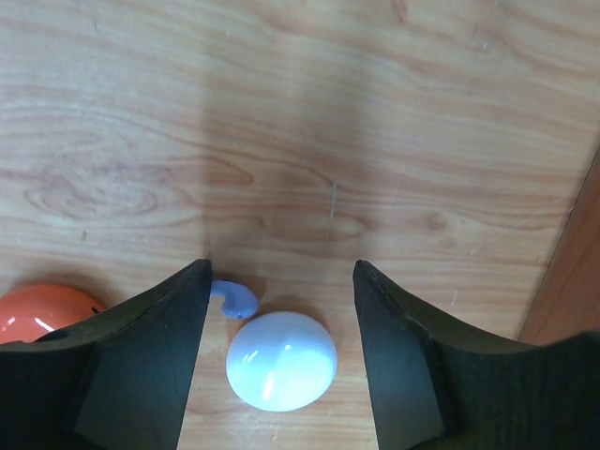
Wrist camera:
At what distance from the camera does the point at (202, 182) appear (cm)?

13.8 cm

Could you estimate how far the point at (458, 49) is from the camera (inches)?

5.1 in

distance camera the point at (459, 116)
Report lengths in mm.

140 mm

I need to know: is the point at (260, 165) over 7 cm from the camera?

Yes

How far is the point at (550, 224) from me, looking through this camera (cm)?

16.5 cm

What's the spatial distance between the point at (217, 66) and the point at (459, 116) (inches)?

3.6 in

